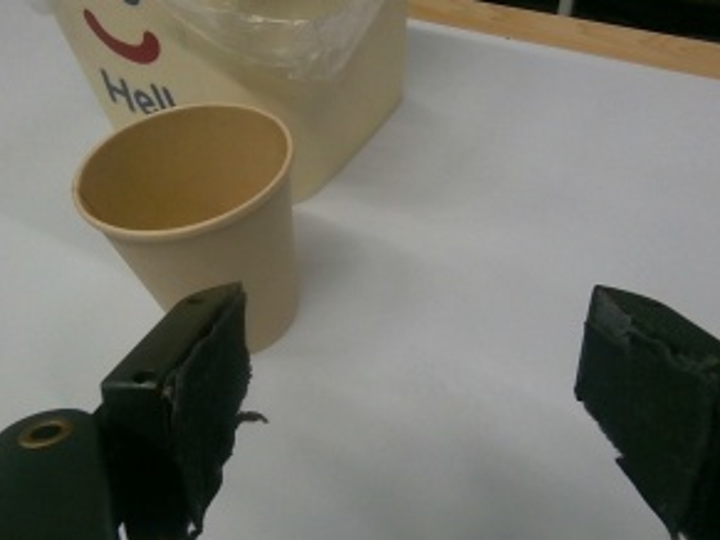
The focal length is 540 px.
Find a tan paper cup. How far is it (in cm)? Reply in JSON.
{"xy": [181, 184], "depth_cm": 22.3}
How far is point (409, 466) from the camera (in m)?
0.193
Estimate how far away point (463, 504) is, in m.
0.184
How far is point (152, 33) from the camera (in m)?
0.230
